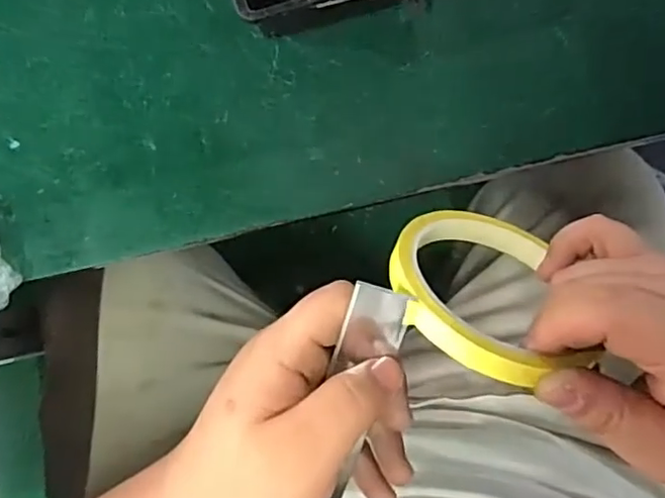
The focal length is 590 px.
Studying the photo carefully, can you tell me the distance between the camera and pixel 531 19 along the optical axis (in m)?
0.370

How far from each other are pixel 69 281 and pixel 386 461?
35.1cm

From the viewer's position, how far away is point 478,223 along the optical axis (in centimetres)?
29.4

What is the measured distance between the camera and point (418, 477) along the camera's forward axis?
1.216ft

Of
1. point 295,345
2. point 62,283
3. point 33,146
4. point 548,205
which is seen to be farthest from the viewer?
point 548,205

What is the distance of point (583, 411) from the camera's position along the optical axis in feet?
0.760

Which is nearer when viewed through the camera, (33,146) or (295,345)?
(295,345)

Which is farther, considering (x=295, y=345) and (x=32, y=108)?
(x=32, y=108)

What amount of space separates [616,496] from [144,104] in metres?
0.376

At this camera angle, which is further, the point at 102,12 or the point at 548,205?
the point at 548,205

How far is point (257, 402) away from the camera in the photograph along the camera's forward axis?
23.8 cm

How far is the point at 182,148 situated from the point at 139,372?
212 millimetres

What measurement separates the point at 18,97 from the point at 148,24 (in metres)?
0.094

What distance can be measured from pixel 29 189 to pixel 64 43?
9.6 centimetres

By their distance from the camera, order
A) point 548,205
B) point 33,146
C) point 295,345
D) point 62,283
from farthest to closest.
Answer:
1. point 548,205
2. point 62,283
3. point 33,146
4. point 295,345

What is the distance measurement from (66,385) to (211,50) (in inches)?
12.01

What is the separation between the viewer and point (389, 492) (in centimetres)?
28.5

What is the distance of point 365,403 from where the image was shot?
0.235 m

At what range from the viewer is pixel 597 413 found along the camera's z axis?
0.761 ft

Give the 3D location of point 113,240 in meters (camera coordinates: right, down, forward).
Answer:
(-0.131, -0.007, 0.343)

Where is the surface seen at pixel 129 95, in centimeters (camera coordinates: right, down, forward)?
(-12.8, -9.8, 35.3)

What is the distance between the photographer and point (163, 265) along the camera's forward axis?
0.527m

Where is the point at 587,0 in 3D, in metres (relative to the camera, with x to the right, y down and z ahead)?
(0.166, -0.165, 0.376)
